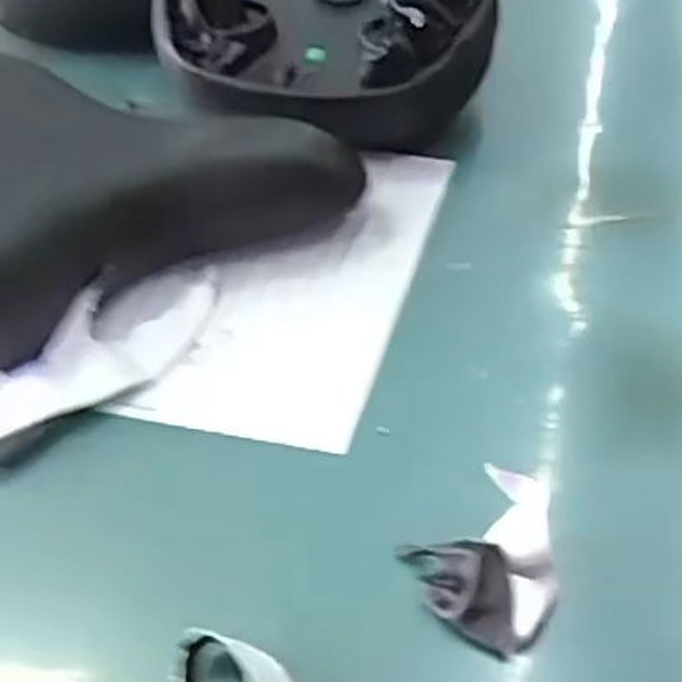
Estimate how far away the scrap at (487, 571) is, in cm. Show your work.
Endpoints: (426, 606), (548, 485)
Real size ≈ 6.1 cm
Size in the image = √((548 - 426)² + (606 - 485)²) = 172 px
Focal length ≈ 1010 px
Distance from the camera = focal length × real size / size in the image = 1010 × 6.1 / 172 = 35.8 cm
